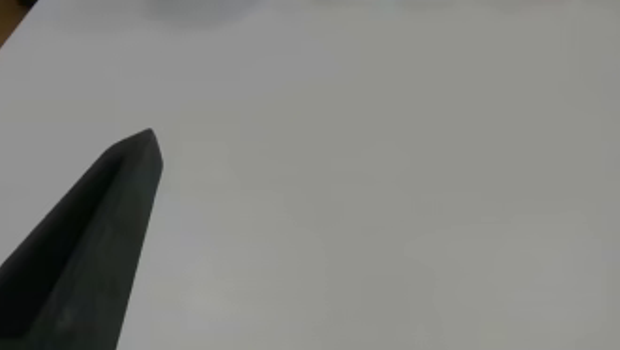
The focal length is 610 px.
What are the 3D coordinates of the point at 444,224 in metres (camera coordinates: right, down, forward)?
(0.066, 0.024, 0.294)

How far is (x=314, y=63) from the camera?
15.81 inches

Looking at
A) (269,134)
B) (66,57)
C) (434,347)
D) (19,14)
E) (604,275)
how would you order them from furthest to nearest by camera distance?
(19,14) > (66,57) > (269,134) > (604,275) > (434,347)

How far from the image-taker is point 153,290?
275 millimetres

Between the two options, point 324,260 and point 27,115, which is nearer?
point 324,260

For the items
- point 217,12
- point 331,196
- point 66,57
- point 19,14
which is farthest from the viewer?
point 19,14

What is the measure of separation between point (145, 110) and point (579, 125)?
25.7 cm

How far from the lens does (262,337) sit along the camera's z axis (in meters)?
0.26

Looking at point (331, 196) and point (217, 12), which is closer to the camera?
point (331, 196)

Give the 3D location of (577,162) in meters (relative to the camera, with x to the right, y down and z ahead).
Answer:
(0.146, -0.007, 0.321)

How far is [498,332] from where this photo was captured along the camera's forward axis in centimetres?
24.9

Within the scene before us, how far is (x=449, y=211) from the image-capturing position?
30.0 cm

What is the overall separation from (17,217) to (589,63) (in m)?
0.35

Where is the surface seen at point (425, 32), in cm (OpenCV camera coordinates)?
(8.2, -10.0, 42.5)

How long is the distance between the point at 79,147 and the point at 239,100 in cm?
9.5

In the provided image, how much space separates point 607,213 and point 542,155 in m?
0.05

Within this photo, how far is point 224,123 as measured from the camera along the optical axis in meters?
0.36

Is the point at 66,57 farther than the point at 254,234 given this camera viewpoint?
Yes

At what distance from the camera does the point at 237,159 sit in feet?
1.10

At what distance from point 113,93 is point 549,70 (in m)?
0.28

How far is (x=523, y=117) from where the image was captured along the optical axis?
35.1cm

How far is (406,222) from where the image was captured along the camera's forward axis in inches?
11.67

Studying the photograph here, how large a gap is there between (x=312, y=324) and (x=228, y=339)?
3.6cm
